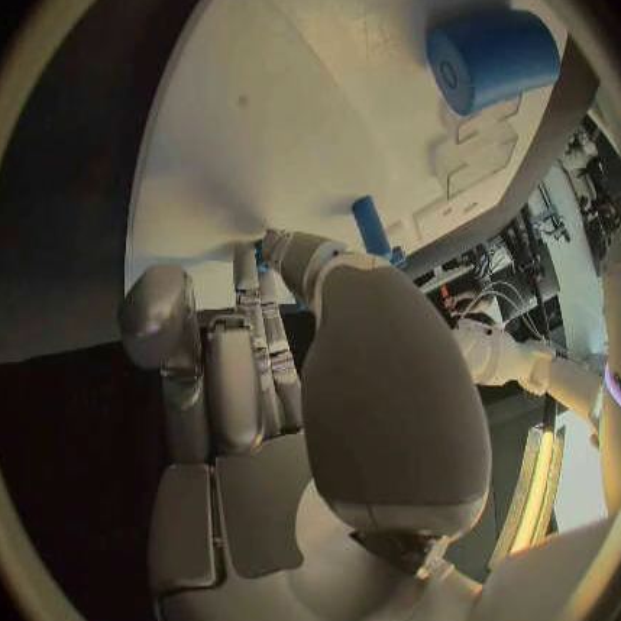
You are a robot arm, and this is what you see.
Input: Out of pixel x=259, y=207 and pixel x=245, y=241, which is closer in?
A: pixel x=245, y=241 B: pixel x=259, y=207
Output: B
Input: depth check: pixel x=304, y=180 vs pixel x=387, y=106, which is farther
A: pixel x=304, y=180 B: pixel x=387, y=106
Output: A
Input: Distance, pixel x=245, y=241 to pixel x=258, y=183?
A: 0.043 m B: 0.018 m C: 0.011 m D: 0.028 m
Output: A
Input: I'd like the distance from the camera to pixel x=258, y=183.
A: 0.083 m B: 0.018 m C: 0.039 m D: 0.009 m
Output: A
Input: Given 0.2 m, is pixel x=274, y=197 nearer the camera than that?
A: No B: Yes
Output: B
